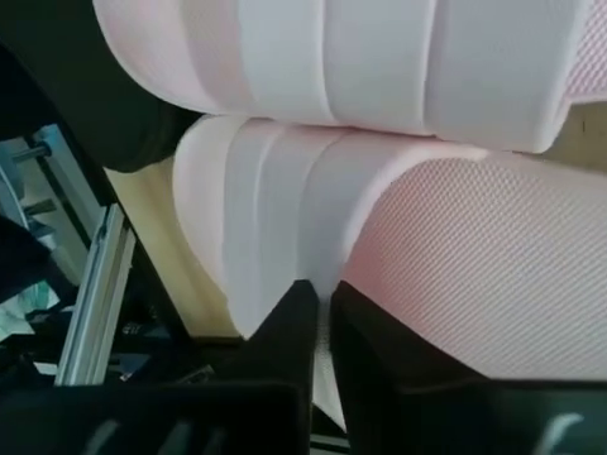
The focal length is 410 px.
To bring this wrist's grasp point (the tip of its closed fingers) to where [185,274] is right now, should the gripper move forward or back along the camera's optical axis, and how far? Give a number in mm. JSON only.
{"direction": "forward", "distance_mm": 156}

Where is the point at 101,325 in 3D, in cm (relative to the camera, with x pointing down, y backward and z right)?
(6.3, -25.8, -13.0)

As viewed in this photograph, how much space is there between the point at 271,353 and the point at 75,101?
0.193 metres

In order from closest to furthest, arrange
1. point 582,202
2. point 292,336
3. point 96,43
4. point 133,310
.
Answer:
point 292,336
point 582,202
point 96,43
point 133,310

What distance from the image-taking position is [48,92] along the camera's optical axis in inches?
8.07

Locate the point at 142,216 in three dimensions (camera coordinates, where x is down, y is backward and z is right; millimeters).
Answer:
(-7, -256, -103)

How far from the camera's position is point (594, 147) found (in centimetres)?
14.1

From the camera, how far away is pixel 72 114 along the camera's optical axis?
204 mm

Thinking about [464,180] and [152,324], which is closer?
[464,180]

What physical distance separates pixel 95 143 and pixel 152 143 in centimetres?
3.4

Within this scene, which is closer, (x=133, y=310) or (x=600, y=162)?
(x=600, y=162)

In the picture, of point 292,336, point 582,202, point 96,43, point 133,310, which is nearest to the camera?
point 292,336

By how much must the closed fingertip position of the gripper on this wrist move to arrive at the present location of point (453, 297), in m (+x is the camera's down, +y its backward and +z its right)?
(0.005, -0.030, 0.044)

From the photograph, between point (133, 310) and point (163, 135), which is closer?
point (163, 135)

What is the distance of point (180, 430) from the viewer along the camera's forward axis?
3.5cm

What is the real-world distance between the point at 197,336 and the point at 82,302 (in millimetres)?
81

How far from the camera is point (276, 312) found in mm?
83

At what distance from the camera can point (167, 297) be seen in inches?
11.10

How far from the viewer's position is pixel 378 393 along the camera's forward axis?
0.065 meters

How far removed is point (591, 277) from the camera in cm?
12.7

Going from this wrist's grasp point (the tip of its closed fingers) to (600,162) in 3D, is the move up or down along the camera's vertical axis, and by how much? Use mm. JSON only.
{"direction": "up", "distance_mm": 41}

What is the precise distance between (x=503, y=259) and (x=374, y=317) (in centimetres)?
7.1

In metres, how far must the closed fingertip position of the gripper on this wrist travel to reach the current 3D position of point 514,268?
0.065

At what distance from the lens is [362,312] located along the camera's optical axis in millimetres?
84

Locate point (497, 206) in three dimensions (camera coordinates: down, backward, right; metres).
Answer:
(-0.007, -0.132, 0.061)

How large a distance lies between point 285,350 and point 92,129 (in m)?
0.185
